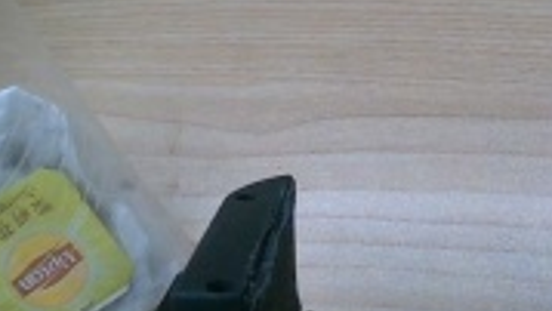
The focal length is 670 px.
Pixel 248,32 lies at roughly 8.3 inches from the camera.
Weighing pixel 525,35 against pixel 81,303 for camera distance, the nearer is pixel 81,303.
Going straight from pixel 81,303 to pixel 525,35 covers 5.1 inches.
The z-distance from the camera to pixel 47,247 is 5.9 inches.
